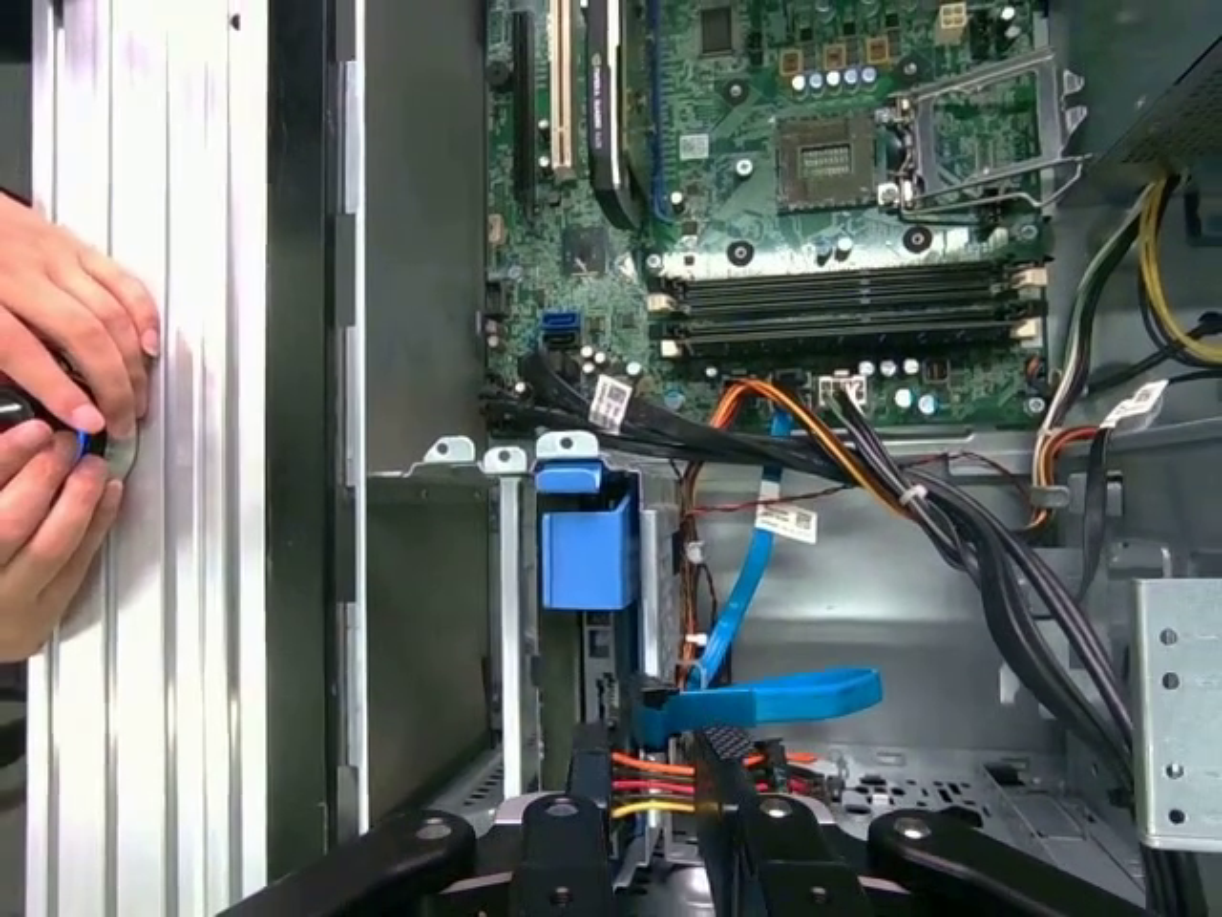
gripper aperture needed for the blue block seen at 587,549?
25 millimeters.

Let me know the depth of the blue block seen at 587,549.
206 millimeters.

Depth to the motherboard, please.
337 millimeters.

